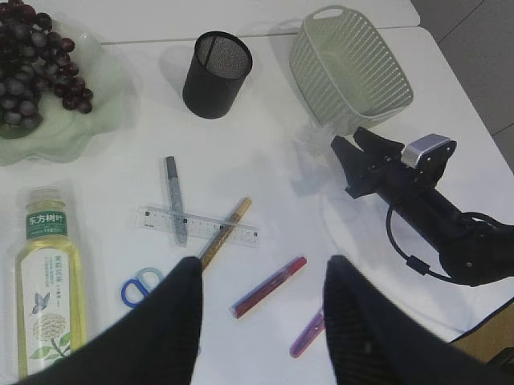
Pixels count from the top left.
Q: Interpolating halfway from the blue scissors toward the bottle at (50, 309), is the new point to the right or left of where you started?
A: Left
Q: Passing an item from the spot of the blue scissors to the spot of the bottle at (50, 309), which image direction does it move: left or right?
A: Left
